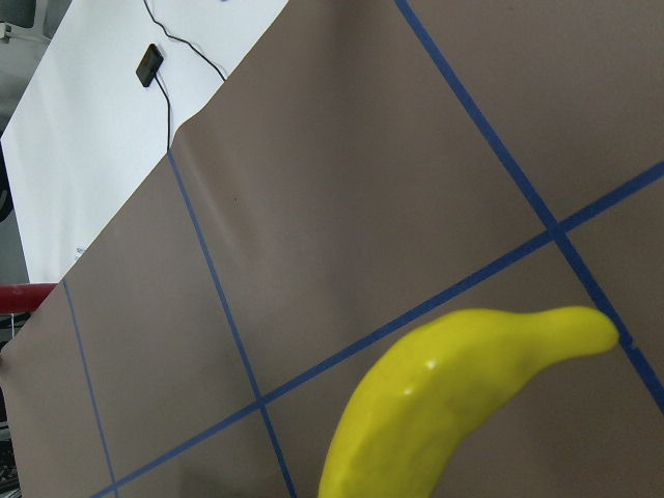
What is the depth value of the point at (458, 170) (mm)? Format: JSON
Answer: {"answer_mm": 450}
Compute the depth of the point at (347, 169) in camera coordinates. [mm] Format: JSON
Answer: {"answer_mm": 527}
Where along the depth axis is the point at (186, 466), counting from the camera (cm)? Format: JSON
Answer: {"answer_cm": 68.7}
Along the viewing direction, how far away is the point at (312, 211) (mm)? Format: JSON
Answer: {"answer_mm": 556}
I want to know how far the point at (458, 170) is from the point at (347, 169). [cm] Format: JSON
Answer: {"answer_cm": 12.9}
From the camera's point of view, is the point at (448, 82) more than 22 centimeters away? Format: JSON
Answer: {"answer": true}
